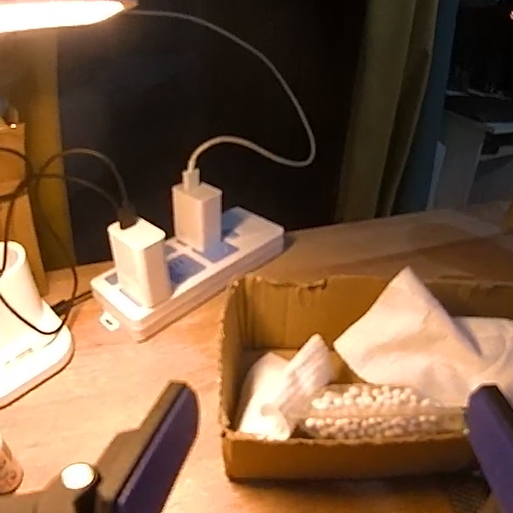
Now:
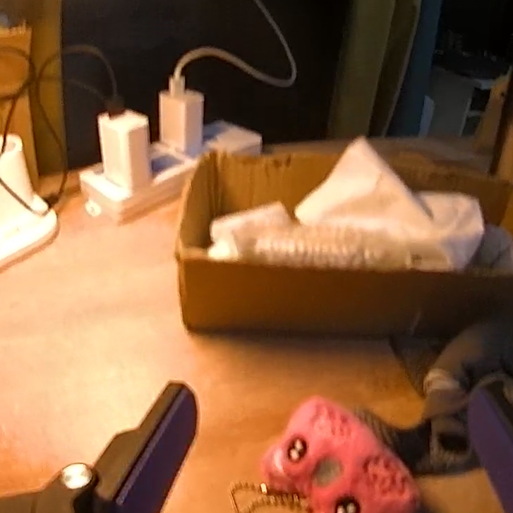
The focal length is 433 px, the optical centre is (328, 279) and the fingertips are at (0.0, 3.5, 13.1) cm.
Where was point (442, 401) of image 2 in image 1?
out of view
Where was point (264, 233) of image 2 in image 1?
[316, 407]
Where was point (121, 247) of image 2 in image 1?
[145, 371]
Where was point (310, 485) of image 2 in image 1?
out of view
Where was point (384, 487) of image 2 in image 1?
out of view
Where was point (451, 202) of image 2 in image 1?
[498, 330]
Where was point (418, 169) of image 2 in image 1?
[459, 285]
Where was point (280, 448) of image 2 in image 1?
out of view
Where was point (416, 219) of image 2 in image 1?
[464, 356]
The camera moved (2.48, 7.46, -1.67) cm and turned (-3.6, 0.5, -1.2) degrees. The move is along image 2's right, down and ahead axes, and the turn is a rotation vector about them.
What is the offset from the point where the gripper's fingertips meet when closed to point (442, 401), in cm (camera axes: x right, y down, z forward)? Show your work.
In image 1: out of view, so can't triangulate
Depth: about 22.0 cm
Right of the camera: about 6.1 cm
Down from the camera: about 6.5 cm
From the fingertips = (right, down, depth) - fingertips = (6.1, 6.5, 22.0) - (0.0, 3.5, 13.1) = (6.1, 3.0, 8.9) cm
Between the fingers? no
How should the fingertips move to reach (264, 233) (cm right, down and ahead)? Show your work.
In image 1: (316, 407)
Lens distortion: small
Without the rotation = (316, 407) rotated by (3.6, -0.5, 1.2) degrees = (310, 378)
Disparity in y = 378 - 233 = 145 px
Pixels from centre = 378 - 279 = 99 px
Depth = (focal length * move down - pixels from centre * move ahead) / disparity = (433 * 7.46 - 99 * (-1.67)) / 145 = (3230.18 - (-165.33)) / 145 = 3395.51 / 145 = 23.4 cm
Right of the camera = (x - centre x) * depth / focal length = (264 - 328) * 23.4 / 433 = -3.5 cm
Down from the camera = (y - centre y) * depth / focal length = (233 - 279) * 23.4 / 433 = -2.5 cm
From the fingertips = (right, down, depth) - fingertips = (-3.5, -2.5, 23.4) - (0.0, 3.5, 13.1) = (-3.5, -6.0, 10.3) cm
Between the fingers? no
